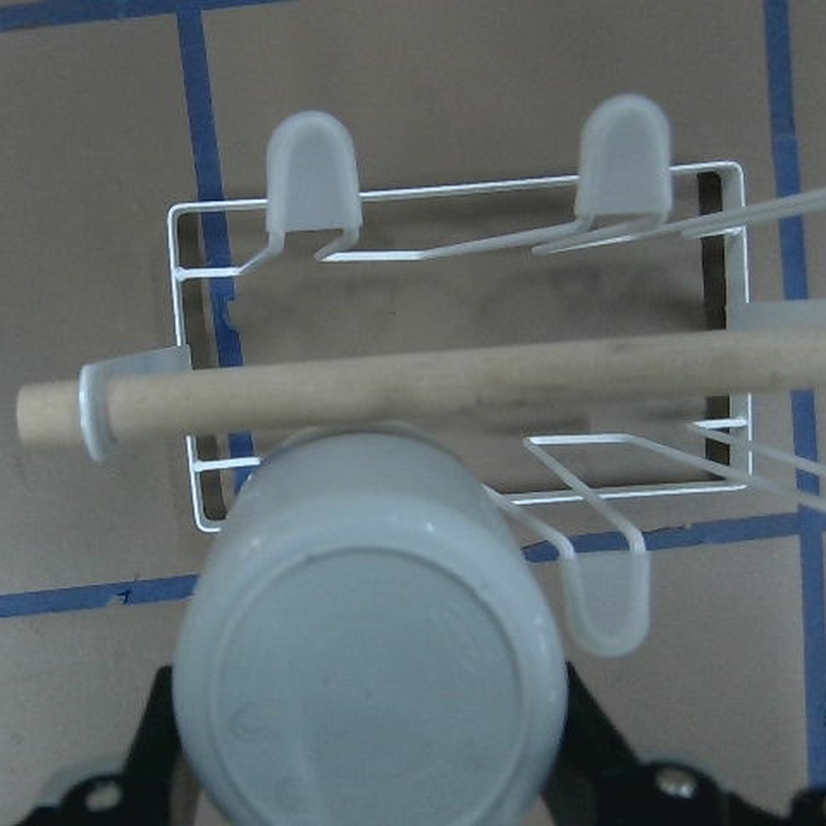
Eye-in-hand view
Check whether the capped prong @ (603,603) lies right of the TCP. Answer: Yes.
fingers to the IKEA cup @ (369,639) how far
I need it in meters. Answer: From the end effector fingertips to the IKEA cup @ (369,639) it is 0.031 meters.
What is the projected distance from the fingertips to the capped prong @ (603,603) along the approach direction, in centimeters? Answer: Projected onto the approach axis, the distance from the fingertips to the capped prong @ (603,603) comes to 2.3 centimeters.
